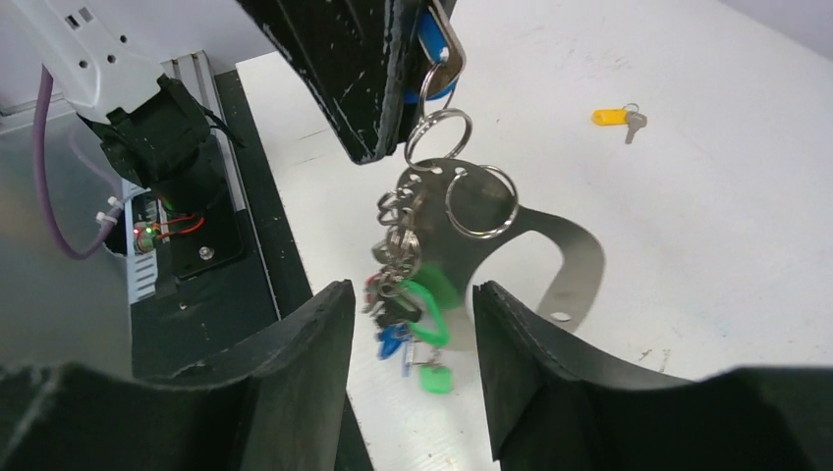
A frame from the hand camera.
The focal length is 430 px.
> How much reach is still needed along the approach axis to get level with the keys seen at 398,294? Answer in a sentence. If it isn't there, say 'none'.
Ignoring sideways offset, the keys seen at 398,294 are ahead of the fingertips along the gripper's pointing direction by 0.015 m.
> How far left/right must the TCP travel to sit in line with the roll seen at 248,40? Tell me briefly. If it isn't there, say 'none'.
none
